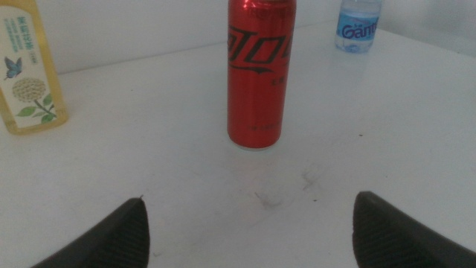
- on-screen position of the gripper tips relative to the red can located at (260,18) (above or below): below
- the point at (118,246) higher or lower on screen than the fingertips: lower
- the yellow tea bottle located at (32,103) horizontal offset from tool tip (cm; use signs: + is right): -21.1
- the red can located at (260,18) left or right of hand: right
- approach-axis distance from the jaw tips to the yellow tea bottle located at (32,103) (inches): 9.1
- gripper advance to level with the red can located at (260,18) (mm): 174
